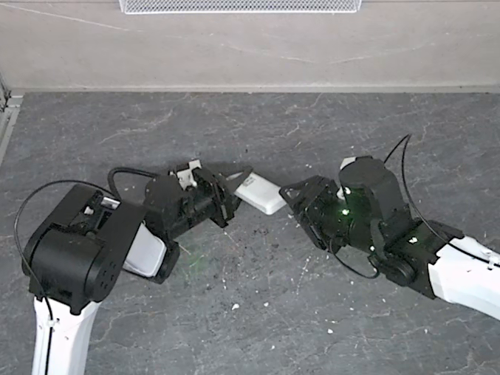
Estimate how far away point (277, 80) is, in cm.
124.6
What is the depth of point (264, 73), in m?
1.23
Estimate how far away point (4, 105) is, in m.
1.25
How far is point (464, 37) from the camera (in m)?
1.15
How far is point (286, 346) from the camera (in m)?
0.87
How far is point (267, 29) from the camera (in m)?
1.15
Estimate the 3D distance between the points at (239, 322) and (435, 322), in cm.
32.8
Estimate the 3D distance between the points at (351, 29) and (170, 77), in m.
0.42
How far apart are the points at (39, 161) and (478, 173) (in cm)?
90.0
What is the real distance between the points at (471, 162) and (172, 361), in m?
0.71
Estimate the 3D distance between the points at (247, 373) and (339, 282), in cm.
22.3
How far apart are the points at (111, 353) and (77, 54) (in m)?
0.64
